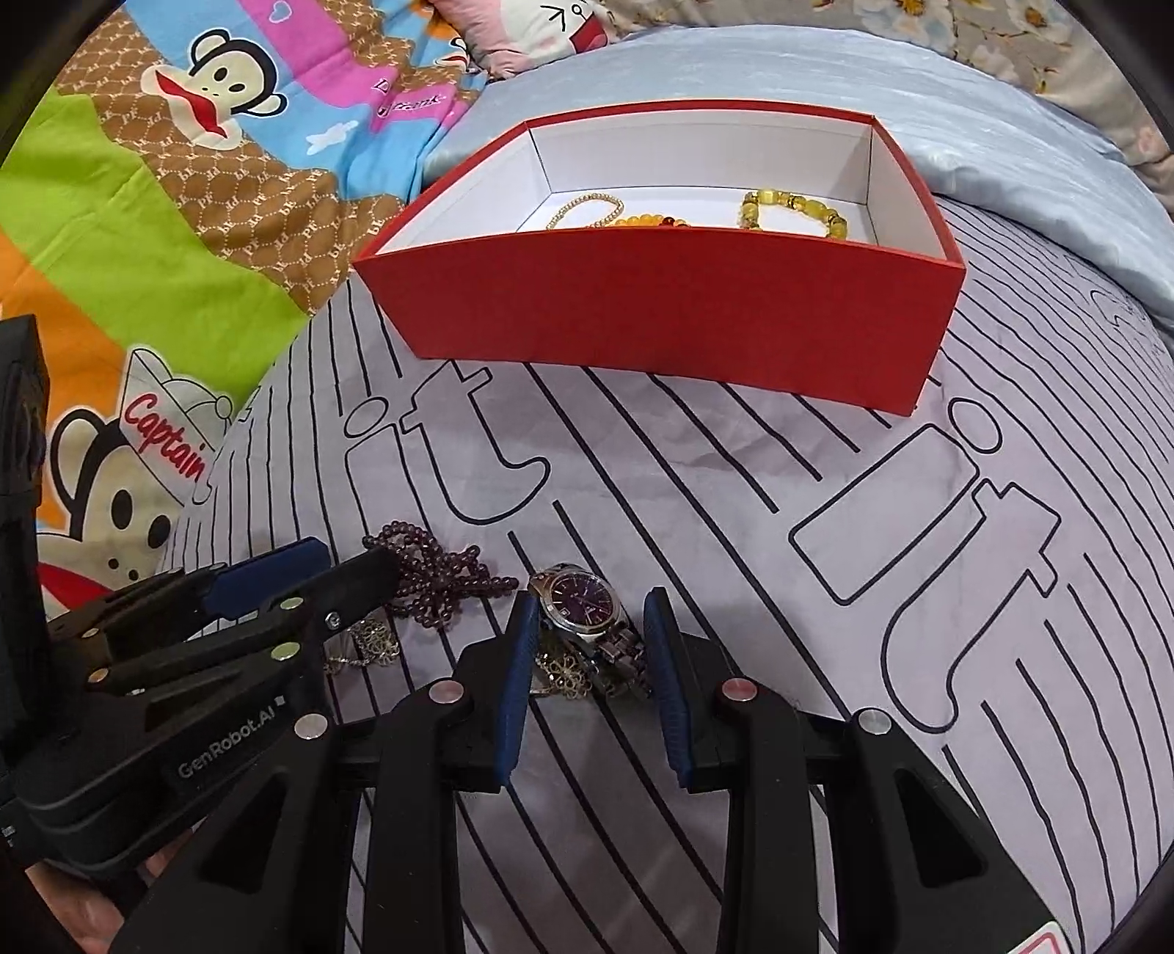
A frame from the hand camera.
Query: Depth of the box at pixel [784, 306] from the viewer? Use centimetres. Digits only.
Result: 11.9
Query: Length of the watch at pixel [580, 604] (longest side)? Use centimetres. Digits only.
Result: 4.5
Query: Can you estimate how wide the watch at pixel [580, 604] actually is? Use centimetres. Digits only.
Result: 1.9
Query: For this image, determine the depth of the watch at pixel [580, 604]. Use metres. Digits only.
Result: 0.124
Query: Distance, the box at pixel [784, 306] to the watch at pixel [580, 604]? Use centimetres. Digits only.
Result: 10.6
